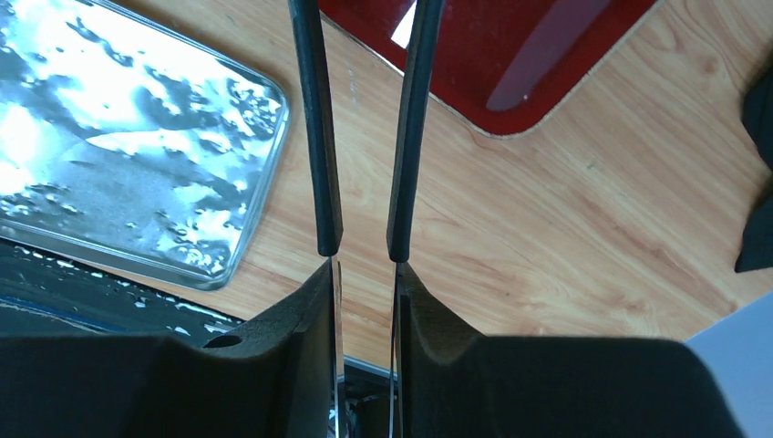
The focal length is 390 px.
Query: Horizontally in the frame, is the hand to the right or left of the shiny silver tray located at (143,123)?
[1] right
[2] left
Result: [1] right
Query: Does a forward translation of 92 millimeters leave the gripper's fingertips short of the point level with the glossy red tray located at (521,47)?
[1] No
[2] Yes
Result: [2] Yes
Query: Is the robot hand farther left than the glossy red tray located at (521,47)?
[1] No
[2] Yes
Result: [2] Yes
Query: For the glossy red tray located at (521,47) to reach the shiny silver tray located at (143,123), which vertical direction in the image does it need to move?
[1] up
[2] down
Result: [2] down
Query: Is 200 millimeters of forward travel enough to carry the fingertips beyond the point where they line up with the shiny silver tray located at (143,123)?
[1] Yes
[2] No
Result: [1] Yes
